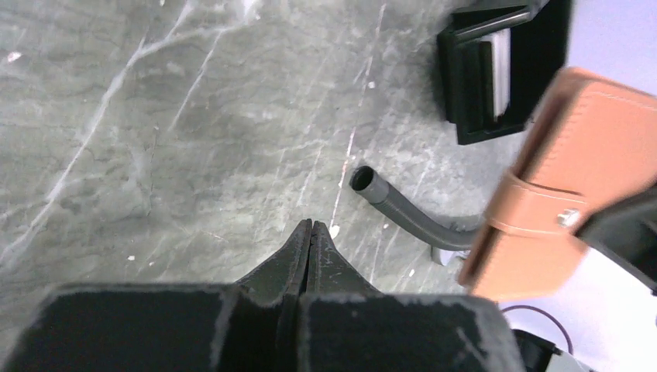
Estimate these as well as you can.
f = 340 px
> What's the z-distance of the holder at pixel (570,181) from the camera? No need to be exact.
Around 13 centimetres.
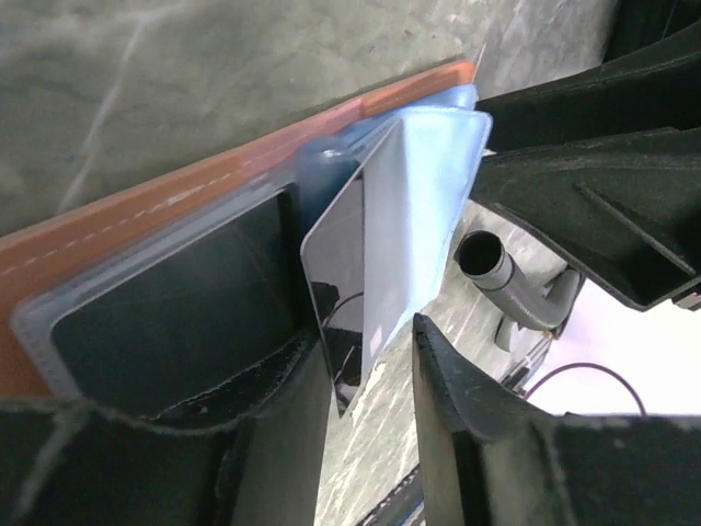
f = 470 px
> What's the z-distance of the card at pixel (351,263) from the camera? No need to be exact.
Around 14 centimetres.
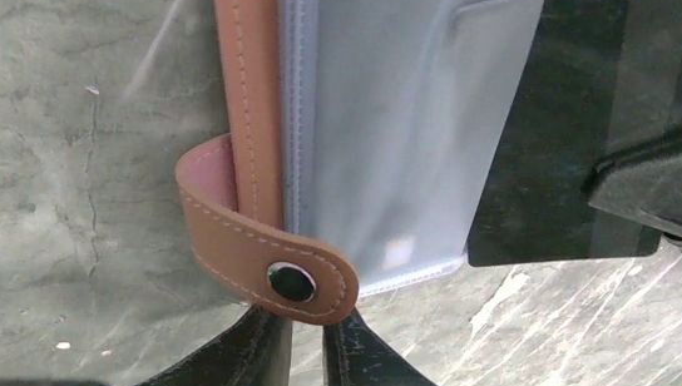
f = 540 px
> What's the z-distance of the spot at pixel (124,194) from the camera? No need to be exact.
Around 12 centimetres.
